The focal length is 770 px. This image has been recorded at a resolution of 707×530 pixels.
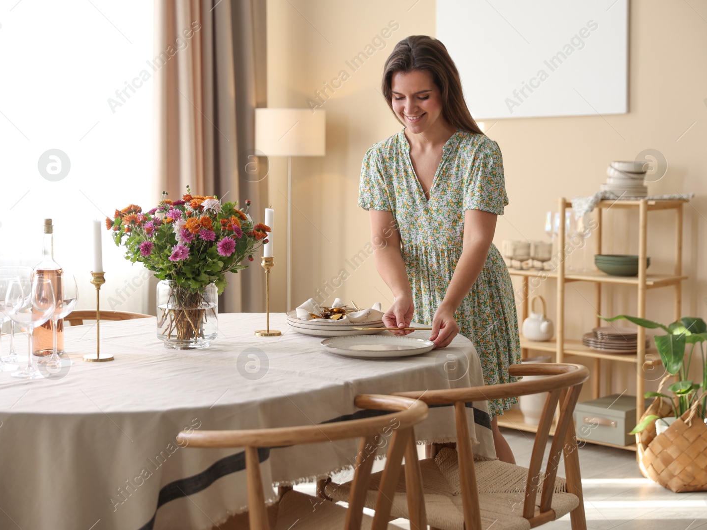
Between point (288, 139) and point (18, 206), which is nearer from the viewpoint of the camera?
point (18, 206)

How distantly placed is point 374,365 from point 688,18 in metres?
2.61

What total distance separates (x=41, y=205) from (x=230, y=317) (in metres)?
1.51

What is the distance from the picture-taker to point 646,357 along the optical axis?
339 centimetres

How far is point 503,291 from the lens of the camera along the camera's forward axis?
2243 mm

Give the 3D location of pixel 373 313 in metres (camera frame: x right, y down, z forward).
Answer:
(0.05, 0.13, 2.01)

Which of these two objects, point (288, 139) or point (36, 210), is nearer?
point (36, 210)

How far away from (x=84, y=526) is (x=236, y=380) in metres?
0.38

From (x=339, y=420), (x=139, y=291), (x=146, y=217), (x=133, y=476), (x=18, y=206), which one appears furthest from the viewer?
(x=139, y=291)

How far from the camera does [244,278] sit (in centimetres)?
445

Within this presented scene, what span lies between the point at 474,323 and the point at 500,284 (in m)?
0.15

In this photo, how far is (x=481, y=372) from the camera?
183 centimetres

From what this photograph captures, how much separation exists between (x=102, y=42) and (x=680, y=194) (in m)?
2.77

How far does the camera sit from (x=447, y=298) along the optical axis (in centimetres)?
200

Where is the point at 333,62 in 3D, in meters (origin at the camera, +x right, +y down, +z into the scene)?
(-0.12, -1.22, 4.65)

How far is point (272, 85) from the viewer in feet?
15.7

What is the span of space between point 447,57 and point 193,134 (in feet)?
7.43

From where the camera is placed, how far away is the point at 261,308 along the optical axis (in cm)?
458

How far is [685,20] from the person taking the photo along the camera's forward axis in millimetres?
3417

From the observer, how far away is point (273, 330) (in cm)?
213

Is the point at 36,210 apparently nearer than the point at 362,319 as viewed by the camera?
No

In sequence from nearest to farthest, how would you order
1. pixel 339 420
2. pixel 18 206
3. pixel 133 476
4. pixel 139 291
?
pixel 133 476
pixel 339 420
pixel 18 206
pixel 139 291

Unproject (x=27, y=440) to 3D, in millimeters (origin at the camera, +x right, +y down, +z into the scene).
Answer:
(-533, 287, 1258)
